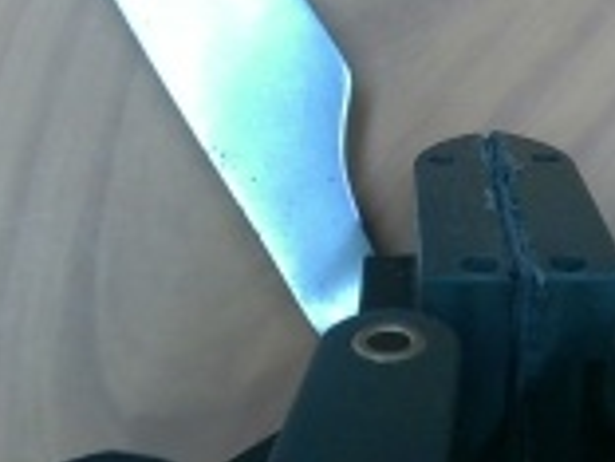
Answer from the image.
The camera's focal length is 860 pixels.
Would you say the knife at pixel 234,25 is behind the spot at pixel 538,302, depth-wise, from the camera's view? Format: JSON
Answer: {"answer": true}
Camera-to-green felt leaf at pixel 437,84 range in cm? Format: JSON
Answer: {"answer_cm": null}
